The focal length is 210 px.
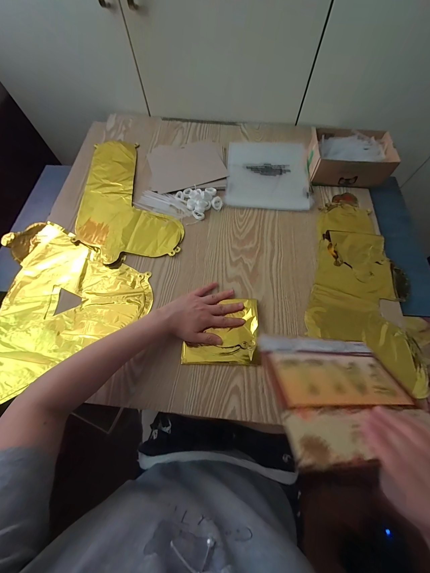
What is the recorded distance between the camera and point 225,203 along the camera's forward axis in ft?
1.78

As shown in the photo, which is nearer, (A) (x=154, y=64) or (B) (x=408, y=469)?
(B) (x=408, y=469)

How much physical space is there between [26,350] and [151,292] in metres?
0.25

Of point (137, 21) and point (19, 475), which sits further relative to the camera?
point (137, 21)

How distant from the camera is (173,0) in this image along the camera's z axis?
0.53 meters

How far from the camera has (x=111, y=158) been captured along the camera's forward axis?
609 mm

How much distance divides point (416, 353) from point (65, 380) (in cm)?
59.0

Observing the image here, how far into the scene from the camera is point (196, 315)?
0.39 metres

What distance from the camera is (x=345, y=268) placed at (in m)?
0.47

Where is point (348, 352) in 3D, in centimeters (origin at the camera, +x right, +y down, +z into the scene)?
(20.5, 10.0, 32.9)

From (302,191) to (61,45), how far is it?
107.2cm

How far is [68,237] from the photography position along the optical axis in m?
0.51

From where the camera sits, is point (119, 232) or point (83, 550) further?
point (119, 232)

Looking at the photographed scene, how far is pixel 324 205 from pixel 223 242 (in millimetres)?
277

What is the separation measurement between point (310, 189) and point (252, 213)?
6.65 inches

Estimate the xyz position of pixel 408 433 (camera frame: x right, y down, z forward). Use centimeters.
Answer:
(19.5, 14.8, 21.6)

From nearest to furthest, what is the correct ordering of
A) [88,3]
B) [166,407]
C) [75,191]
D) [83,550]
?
[83,550] < [166,407] < [75,191] < [88,3]

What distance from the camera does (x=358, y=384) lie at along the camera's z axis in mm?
278

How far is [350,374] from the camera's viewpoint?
29.2 centimetres

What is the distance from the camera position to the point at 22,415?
266mm

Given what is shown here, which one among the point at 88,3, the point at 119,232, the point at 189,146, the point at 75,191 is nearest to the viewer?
the point at 119,232

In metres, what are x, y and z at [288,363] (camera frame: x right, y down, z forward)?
(0.098, 0.103, 0.286)

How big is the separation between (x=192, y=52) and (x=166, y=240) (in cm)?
59.3
